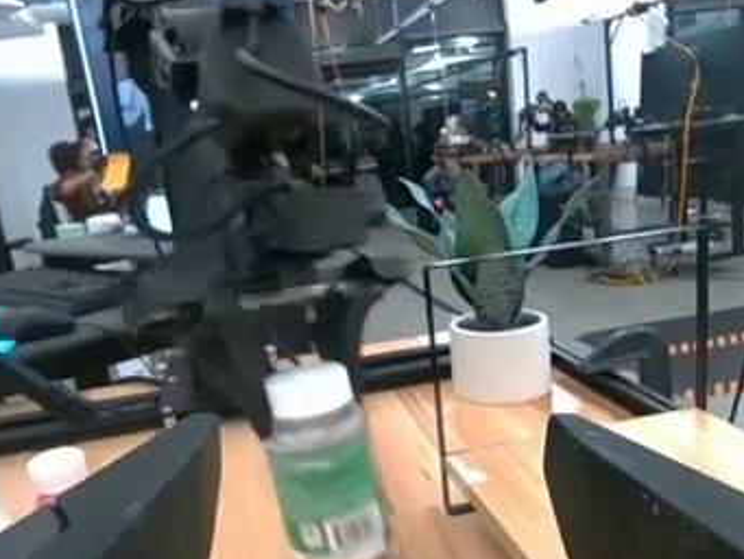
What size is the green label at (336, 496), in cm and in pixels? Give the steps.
Real span ≈ 5.6 cm
Edges: (282, 506), (376, 489)
Span in pixels = √((376 − 282)² + (506 − 489)²) = 96 px
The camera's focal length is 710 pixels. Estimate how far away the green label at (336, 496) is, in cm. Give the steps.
Depth = focal length × real span ÷ span in pixels = 710 × 5.6 ÷ 96 = 41.4 cm
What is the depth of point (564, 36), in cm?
487.1
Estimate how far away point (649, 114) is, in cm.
426.8
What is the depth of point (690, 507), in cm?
7.2
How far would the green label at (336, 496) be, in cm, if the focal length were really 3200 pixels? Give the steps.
Depth = focal length × real span ÷ span in pixels = 3200 × 5.6 ÷ 96 = 186.7 cm
